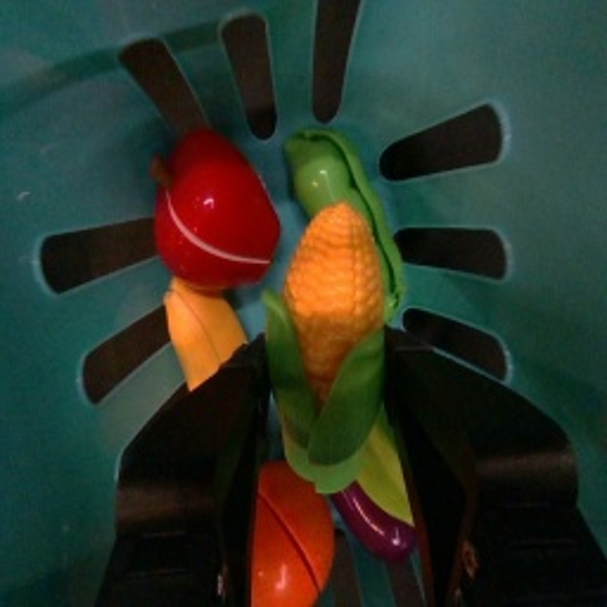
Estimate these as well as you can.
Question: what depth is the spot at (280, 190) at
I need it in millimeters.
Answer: Maybe 197 mm.

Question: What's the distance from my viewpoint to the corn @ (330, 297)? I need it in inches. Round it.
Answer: I'd estimate 4 in.

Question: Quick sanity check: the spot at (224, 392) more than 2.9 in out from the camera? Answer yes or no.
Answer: Yes.

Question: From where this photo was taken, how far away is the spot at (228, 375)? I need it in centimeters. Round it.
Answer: 11 cm from the camera.

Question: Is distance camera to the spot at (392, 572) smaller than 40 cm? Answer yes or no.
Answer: Yes.

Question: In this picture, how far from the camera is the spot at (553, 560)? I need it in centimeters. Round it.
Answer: Estimated at 6 cm.

